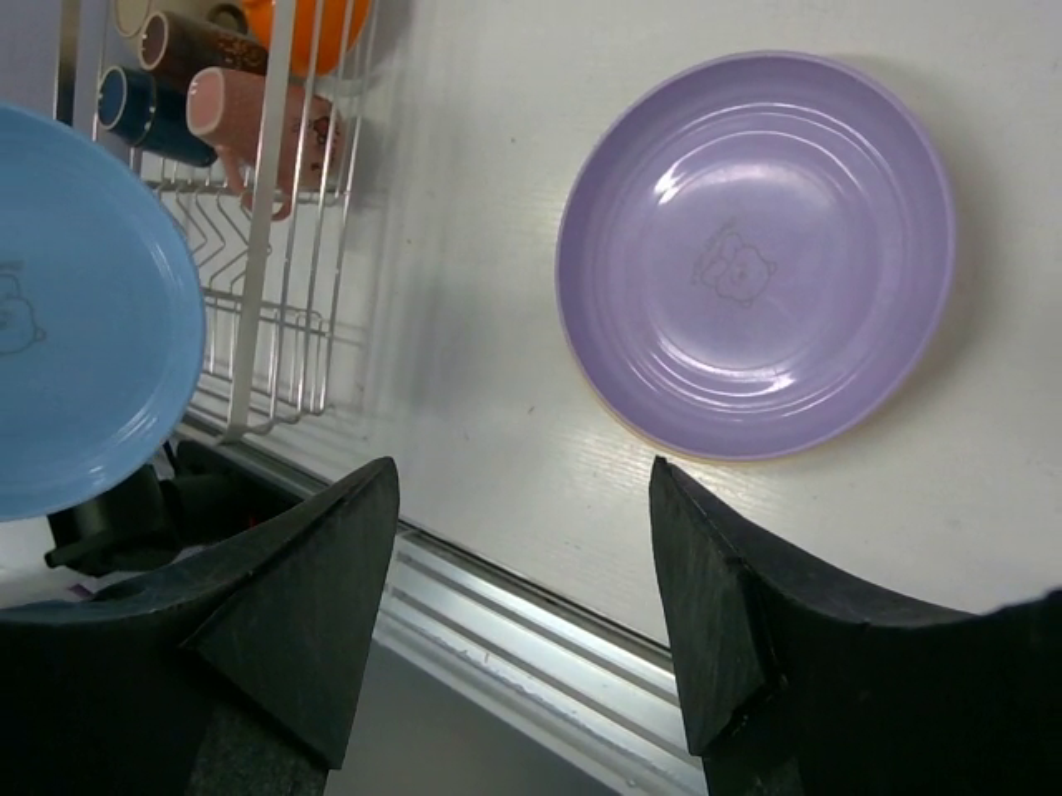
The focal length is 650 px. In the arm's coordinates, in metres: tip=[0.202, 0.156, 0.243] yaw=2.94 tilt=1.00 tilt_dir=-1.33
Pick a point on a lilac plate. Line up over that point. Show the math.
Lilac plate: pixel (755, 249)
Going straight down, the gripper lands at: (772, 428)
Error right in the image ≈ -0.008 m
Error up in the image ≈ 0.090 m
Image right, in the arm's axes = (cos(yaw), sin(yaw)) = (cos(2.94), sin(2.94)) = (-0.980, 0.200)
Image up, in the arm's axes = (-sin(yaw), cos(yaw)) = (-0.200, -0.980)
Move = error right × image right + error up × image up = -0.008 × (-0.980, 0.200) + 0.090 × (-0.200, -0.980) = (-0.010, -0.090) m
Target = tip + move = (0.202, 0.156) + (-0.010, -0.090) = (0.192, 0.066) m
Distance to move = √((-0.010)² + (-0.090)²) = 0.091 m
Lined up before the move (within 0.02 m)? 0.091 ≥ 0.02, so no
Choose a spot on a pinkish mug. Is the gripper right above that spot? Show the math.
Pinkish mug: pixel (241, 110)
Going straight down, the gripper lands at: (772, 428)
Error right in the image ≈ -0.310 m
Error up in the image ≈ 0.201 m
Image right, in the arm's axes = (cos(yaw), sin(yaw)) = (cos(2.94), sin(2.94)) = (-0.980, 0.200)
Image up, in the arm's axes = (-sin(yaw), cos(yaw)) = (-0.200, -0.980)
Move = error right × image right + error up × image up = -0.310 × (-0.980, 0.200) + 0.201 × (-0.200, -0.980) = (0.264, -0.259) m
Target = tip + move = (0.202, 0.156) + (0.264, -0.259) = (0.466, -0.103) m
Distance to move = √(0.264² + (-0.259)²) = 0.370 m
Lined up (within 0.02 m)? 0.370 ≥ 0.02, so no
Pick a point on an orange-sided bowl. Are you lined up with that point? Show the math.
Orange-sided bowl: pixel (307, 30)
Going straight down, the gripper lands at: (772, 428)
Error right in the image ≈ -0.307 m
Error up in the image ≈ 0.274 m
Image right, in the arm's axes = (cos(yaw), sin(yaw)) = (cos(2.94), sin(2.94)) = (-0.980, 0.200)
Image up, in the arm's axes = (-sin(yaw), cos(yaw)) = (-0.200, -0.980)
Move = error right × image right + error up × image up = -0.307 × (-0.980, 0.200) + 0.274 × (-0.200, -0.980) = (0.246, -0.330) m
Target = tip + move = (0.202, 0.156) + (0.246, -0.330) = (0.448, -0.174) m
Distance to move = √(0.246² + (-0.330)²) = 0.412 m
Lined up (within 0.02 m)? 0.412 ≥ 0.02, so no
